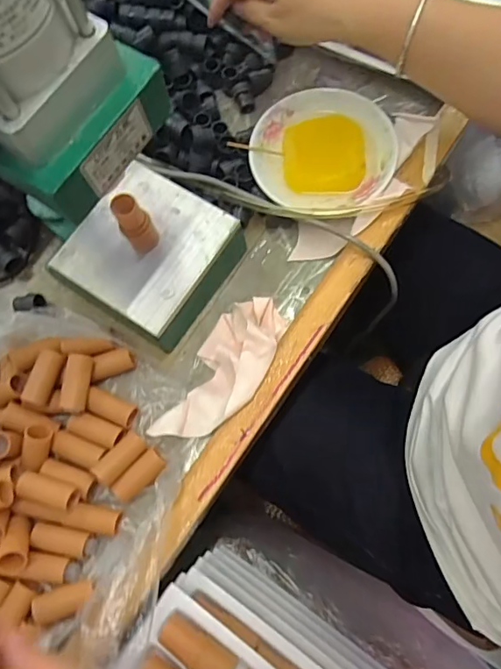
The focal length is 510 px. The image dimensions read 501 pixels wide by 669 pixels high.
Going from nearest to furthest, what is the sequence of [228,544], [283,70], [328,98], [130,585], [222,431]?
1. [130,585]
2. [222,431]
3. [328,98]
4. [283,70]
5. [228,544]

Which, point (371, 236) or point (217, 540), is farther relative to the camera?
point (217, 540)

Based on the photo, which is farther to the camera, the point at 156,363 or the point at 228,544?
the point at 228,544

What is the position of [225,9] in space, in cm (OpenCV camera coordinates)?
(-2.3, -29.8, 47.2)

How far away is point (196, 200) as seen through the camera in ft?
1.462

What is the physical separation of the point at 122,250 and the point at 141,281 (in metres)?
0.035

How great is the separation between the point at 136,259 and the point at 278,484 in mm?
256

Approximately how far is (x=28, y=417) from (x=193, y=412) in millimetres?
136

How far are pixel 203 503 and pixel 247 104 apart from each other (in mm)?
385

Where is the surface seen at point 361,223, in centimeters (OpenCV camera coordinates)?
(9.9, -9.9, 45.6)

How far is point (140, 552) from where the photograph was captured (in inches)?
14.38

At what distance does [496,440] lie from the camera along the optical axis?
0.849 feet

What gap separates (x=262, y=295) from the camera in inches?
18.27

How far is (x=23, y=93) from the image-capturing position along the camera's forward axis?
23.9 cm

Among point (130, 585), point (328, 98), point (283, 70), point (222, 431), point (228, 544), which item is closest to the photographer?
point (130, 585)

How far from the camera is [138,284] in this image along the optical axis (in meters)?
0.436

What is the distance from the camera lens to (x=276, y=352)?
1.394ft

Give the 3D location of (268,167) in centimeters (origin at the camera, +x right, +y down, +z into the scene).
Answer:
(1.7, -15.9, 48.9)

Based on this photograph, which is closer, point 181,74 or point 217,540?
point 181,74

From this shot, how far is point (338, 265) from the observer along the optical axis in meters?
0.450

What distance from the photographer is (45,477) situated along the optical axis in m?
0.415

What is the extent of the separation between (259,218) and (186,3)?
9.10 inches

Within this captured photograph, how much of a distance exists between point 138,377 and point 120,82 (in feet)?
0.836
